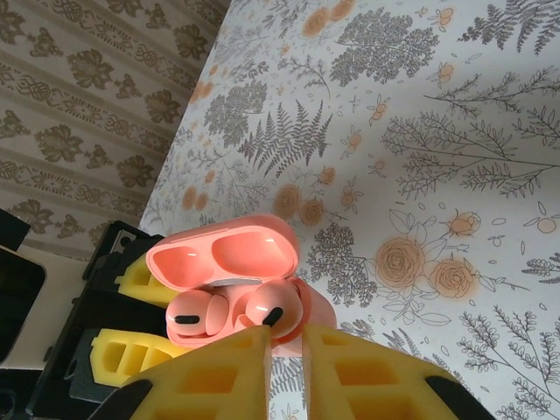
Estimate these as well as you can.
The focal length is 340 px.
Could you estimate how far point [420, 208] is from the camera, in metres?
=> approx. 0.27 m
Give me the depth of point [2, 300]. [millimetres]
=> approx. 128 mm
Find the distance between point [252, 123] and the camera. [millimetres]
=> approx. 468 mm
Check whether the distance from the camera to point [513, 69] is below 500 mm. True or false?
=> true
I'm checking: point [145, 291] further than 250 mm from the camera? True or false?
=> false
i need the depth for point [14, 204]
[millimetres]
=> approx. 576 mm
